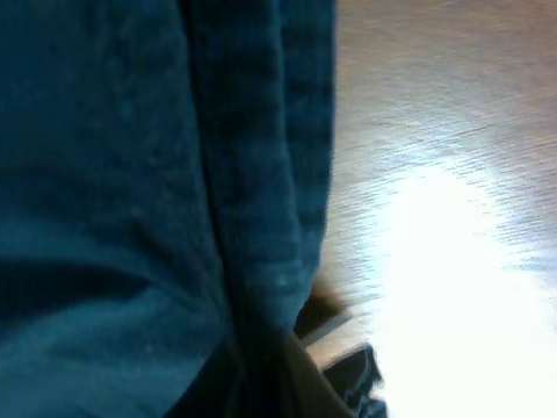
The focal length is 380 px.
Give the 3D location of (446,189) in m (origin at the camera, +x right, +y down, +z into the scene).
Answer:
(0.079, -0.009, 0.182)

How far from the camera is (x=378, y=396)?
9.92 inches

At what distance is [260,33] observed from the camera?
0.446 feet

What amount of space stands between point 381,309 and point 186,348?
11.1 centimetres

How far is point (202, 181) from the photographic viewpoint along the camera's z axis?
0.159 m

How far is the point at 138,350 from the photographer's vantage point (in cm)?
19.7

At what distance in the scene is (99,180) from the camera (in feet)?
0.521

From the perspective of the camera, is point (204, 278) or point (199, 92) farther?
point (204, 278)

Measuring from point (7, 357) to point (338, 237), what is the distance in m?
0.180

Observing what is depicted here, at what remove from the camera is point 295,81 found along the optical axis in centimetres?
14.8

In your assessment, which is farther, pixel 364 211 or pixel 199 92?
pixel 364 211

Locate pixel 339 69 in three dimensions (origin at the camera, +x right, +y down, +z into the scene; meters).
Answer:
(0.024, -0.055, 0.148)

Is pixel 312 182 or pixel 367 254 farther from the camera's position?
pixel 367 254

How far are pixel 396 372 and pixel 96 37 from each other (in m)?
0.248

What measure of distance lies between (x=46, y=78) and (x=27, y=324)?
12.1cm

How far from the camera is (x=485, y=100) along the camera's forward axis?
0.163m

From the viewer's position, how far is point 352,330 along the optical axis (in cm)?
22.2

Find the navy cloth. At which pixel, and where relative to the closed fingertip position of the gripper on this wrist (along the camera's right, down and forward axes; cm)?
(99, 174), offset (-7.2, -4.9, 6.3)
